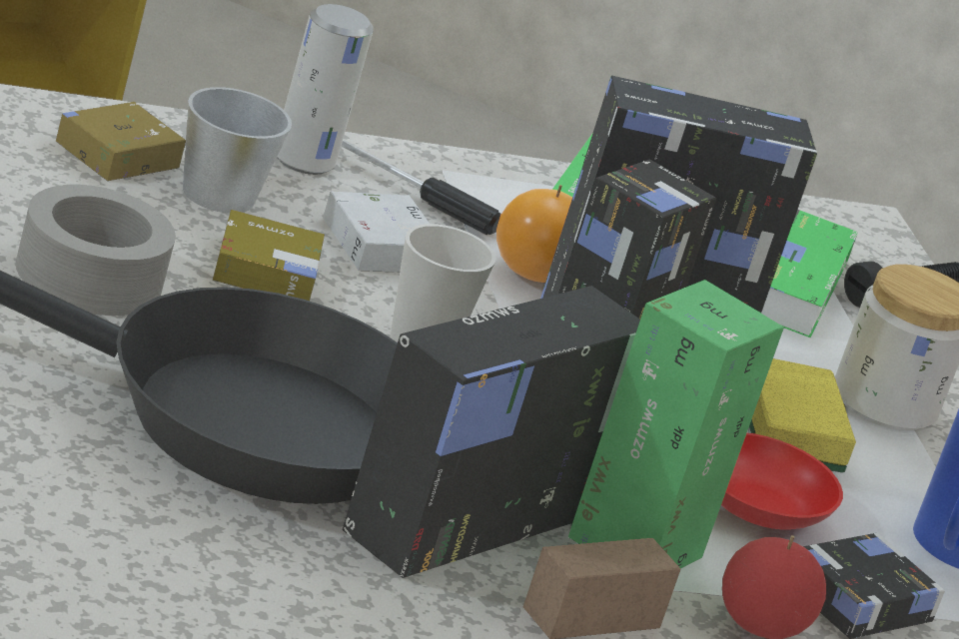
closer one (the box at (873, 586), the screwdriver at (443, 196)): the box
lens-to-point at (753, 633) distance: 2.38 metres
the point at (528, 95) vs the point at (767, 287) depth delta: 2.64 metres
